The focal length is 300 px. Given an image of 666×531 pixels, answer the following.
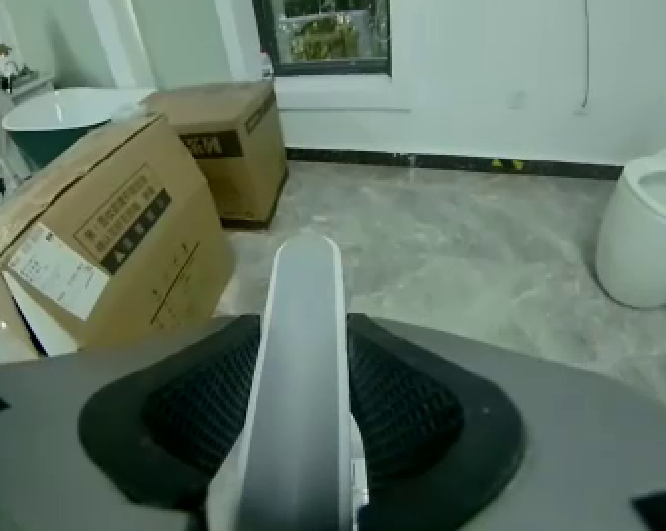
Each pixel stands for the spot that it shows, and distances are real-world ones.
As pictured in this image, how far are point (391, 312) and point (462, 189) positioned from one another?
744 millimetres

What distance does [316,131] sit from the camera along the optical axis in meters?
1.474

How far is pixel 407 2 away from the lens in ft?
2.996

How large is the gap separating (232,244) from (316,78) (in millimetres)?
1022

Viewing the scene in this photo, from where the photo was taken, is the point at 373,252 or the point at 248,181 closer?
the point at 248,181

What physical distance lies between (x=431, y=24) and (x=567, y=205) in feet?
3.393

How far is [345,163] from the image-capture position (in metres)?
1.562

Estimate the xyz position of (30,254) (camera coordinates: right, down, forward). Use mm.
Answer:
(-504, 20, 375)

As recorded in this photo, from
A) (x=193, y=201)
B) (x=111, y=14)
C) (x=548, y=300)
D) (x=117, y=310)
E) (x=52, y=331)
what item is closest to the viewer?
(x=52, y=331)

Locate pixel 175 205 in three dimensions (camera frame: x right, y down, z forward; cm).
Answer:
(-40.5, -13.9, 69.9)

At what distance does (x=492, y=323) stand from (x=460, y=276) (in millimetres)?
201

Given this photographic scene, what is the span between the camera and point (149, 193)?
619 mm

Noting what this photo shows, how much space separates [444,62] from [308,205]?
2.969 feet

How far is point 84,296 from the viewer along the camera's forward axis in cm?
47.4

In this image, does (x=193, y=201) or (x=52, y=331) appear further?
(x=193, y=201)

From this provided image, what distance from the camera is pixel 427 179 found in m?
1.427

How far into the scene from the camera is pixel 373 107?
1.307 metres

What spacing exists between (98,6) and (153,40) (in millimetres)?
444

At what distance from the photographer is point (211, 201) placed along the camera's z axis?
2.853 feet

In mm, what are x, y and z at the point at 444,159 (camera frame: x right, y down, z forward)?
(582, -511, 1423)

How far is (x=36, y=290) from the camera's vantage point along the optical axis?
0.387 metres

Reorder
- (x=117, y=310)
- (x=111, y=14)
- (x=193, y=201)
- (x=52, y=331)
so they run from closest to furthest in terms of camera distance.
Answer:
(x=52, y=331)
(x=117, y=310)
(x=193, y=201)
(x=111, y=14)

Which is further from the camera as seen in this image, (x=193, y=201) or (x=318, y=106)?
(x=318, y=106)
